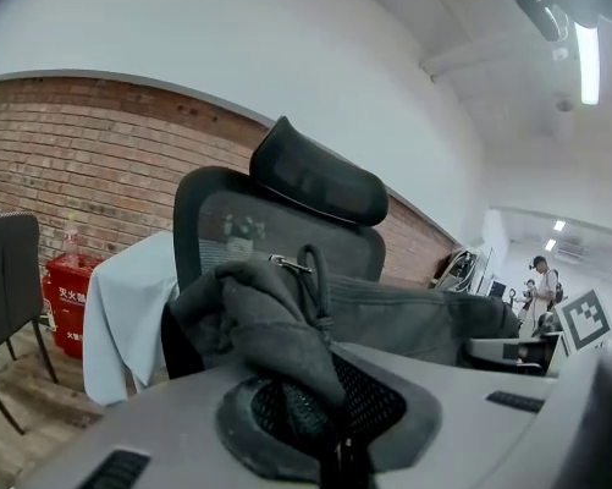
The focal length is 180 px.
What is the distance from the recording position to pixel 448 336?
0.193 metres

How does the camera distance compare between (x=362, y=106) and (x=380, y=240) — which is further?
(x=362, y=106)

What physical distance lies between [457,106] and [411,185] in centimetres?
144.3

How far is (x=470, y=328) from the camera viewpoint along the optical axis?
0.634 feet

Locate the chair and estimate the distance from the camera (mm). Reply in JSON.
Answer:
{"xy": [316, 177], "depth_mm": 357}

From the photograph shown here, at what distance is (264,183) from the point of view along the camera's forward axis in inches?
11.75

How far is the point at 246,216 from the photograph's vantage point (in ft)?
0.980

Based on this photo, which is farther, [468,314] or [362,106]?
[362,106]

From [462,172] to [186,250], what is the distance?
261.6 centimetres

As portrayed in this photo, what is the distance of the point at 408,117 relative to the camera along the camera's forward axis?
46.23 inches

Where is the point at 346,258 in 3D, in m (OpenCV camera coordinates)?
(0.097, 0.034, 0.437)

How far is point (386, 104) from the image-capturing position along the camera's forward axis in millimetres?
1060

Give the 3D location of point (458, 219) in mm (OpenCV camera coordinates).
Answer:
(1846, -330, 1831)

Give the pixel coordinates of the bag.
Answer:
(281, 324)

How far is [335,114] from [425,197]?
107.7 cm

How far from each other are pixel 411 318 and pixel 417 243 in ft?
6.012

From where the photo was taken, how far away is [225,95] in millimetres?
686

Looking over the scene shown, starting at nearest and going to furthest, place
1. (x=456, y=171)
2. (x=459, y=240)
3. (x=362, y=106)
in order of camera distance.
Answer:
(x=362, y=106)
(x=456, y=171)
(x=459, y=240)

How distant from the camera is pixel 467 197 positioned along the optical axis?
73.08 inches
